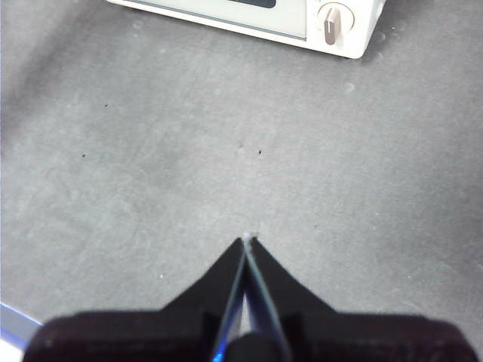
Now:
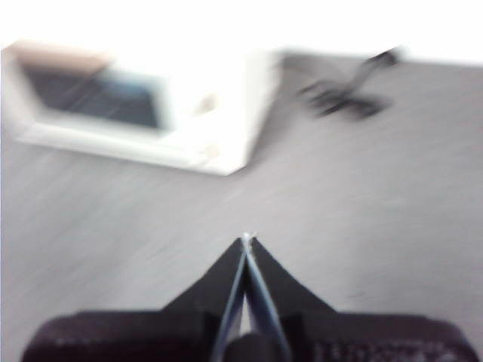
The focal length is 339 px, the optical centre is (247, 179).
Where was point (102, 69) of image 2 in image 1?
out of view
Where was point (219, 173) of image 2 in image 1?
[340, 54]
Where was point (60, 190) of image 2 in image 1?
[158, 67]
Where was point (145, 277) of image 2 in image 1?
[252, 175]
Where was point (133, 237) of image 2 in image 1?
[237, 128]
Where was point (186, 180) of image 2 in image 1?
[298, 63]
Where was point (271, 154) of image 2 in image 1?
[412, 30]
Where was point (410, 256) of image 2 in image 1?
out of view
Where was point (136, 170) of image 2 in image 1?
[239, 47]
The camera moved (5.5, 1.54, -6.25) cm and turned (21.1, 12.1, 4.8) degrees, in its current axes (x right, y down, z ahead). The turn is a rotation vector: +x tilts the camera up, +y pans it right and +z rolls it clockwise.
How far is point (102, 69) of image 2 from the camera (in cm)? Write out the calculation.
In image 1: out of view, so can't triangulate
Depth by eye ≈ 39.9 cm
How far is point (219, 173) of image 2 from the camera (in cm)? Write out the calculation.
In image 1: (340, 54)
Lens distortion: small
Corrected for the turn = (340, 54) rotated by (-21.1, -12.1, -4.8) degrees = (257, 182)
Disparity in x = 257 - 219 = 38 px
Pixels from centre = 257 - 247 = 10 px
Depth = (focal length · move right - pixels from centre · move ahead) / disparity = (339 · 5.5 - 10 · (-6.25)) / 38 = (1864.5 - (-62.5)) / 38 = 1927 / 38 = 50.7 cm
